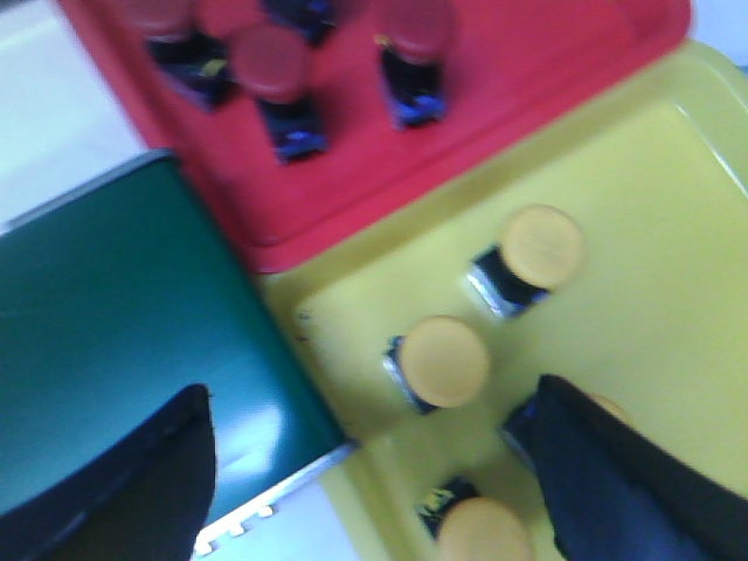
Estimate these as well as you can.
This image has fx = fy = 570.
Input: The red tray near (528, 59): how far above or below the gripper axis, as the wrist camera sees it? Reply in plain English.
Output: Jog 66 mm up.
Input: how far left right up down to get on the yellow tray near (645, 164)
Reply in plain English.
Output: Needs 162 mm right and 6 mm up to point at the yellow tray near (645, 164).
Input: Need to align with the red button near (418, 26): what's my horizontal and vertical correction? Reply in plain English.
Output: Approximately 19 mm right and 81 mm up.
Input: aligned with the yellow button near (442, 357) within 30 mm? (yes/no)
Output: No
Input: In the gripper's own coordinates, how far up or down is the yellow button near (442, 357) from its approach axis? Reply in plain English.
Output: The TCP, moving up or down in the gripper frame to center on the yellow button near (442, 357), needs to go 50 mm down.
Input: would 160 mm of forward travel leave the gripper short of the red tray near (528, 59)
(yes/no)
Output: Yes
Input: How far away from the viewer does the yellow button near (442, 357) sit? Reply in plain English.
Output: Estimated at 243 mm.
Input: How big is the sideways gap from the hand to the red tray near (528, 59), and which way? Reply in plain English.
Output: That's 94 mm right.
